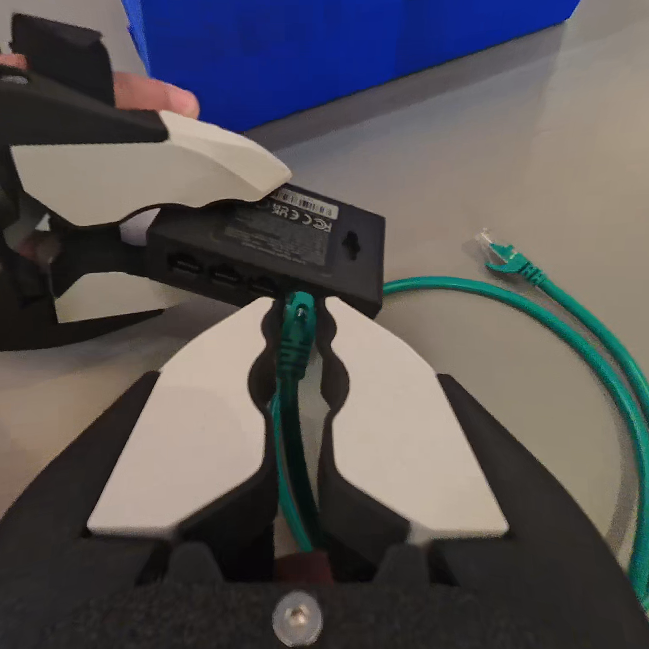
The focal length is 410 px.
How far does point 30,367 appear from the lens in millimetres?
208

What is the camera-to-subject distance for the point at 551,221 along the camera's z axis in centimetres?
23.7

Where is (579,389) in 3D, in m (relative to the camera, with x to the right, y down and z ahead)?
(0.119, 0.031, 0.200)

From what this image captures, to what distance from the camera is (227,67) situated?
0.734 ft

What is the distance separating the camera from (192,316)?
218 mm

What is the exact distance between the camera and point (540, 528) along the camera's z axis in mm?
65

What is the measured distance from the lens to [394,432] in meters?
0.080

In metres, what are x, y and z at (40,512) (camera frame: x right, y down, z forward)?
(-0.045, 0.030, 0.061)

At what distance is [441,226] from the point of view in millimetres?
238

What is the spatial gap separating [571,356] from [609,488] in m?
0.060

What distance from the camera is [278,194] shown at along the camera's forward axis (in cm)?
16.4

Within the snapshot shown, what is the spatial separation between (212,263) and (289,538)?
122 mm

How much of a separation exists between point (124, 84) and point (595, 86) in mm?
287

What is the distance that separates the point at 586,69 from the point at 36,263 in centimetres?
33.9

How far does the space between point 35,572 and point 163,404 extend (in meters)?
0.035

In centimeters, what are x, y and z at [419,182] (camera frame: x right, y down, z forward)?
(5.5, -8.4, 25.0)

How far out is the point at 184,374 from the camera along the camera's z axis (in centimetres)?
9.2
